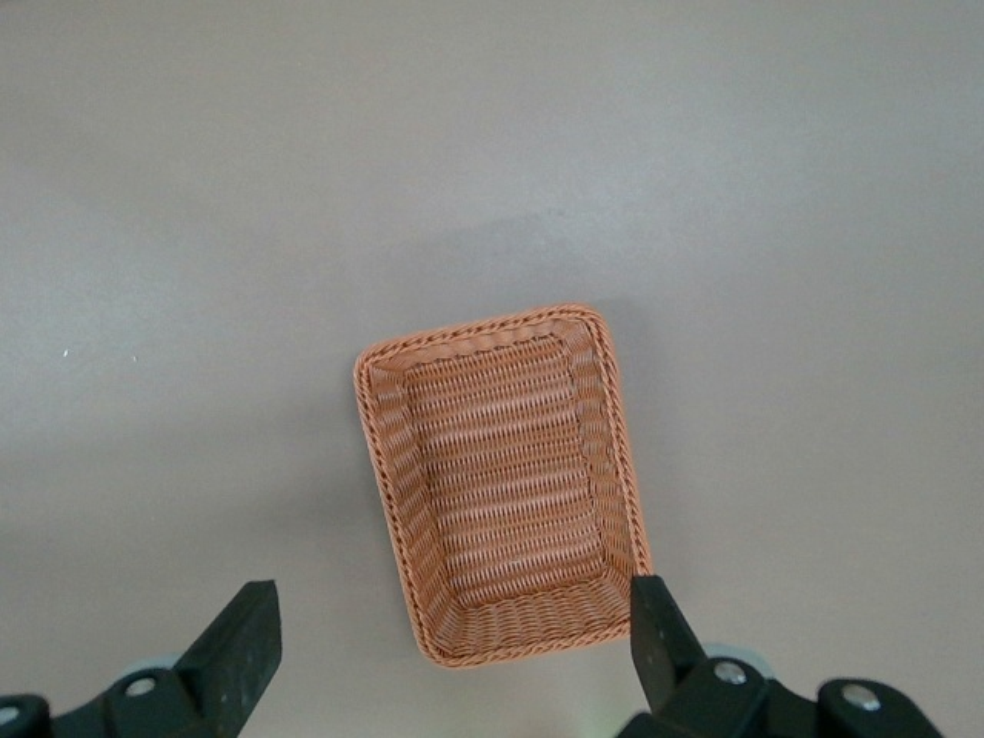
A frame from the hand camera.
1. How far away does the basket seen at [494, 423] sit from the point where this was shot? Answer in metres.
About 0.623 meters
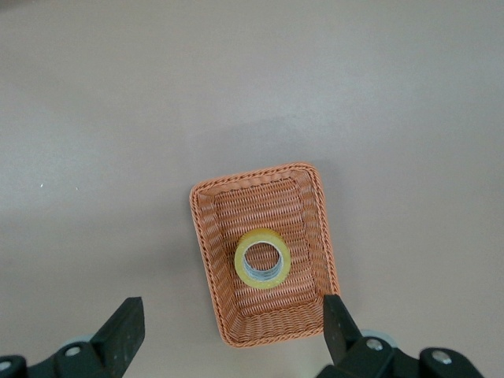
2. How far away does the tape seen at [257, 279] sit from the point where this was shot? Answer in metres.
About 0.608 meters
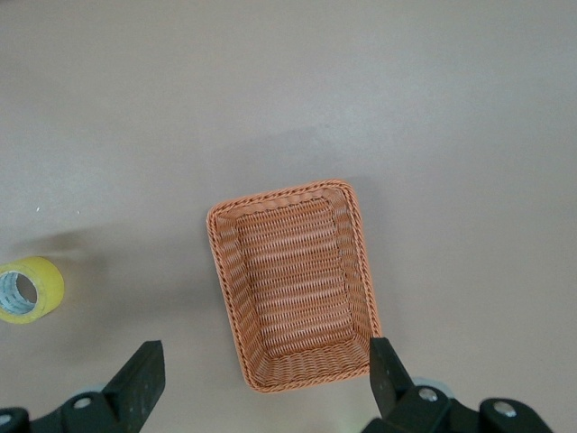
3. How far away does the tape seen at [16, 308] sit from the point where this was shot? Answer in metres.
About 0.616 meters
